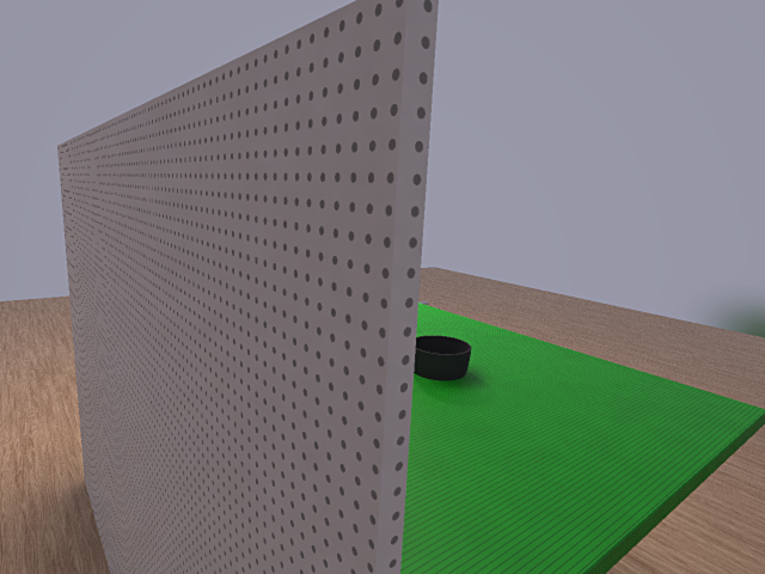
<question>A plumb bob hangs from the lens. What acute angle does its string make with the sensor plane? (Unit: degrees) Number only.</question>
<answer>11</answer>
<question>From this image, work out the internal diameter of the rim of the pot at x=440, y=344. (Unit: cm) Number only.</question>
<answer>13</answer>
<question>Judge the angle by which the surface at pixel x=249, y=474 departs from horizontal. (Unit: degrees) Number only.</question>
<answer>90</answer>
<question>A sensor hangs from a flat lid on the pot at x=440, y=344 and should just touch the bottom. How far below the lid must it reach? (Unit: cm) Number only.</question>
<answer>6</answer>
